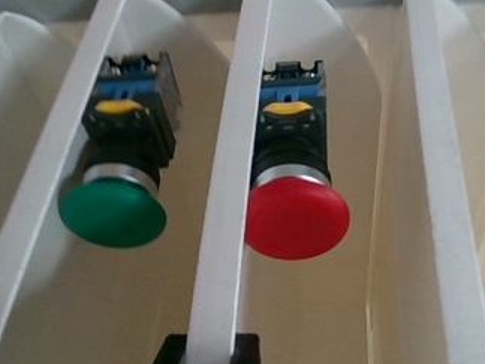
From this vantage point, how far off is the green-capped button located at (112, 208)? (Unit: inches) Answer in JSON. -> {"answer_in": 8.1}
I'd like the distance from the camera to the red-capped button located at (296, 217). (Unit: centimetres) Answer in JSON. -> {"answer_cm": 18.8}
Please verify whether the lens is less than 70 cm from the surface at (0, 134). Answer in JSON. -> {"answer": true}
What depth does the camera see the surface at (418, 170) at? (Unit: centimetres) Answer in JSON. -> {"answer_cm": 19.6}
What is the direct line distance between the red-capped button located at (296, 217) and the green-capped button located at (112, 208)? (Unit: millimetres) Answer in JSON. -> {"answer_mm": 65}
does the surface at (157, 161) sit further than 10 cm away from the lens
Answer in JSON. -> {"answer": true}
